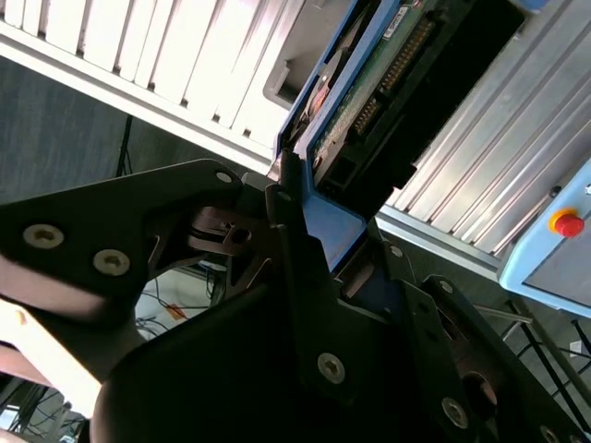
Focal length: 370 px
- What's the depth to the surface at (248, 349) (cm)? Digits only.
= 6.8
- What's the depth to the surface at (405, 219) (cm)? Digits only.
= 50.7
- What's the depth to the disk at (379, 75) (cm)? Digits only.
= 11.6
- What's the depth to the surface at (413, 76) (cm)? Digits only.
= 10.9
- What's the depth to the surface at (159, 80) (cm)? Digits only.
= 41.1
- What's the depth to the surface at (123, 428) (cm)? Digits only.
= 5.0
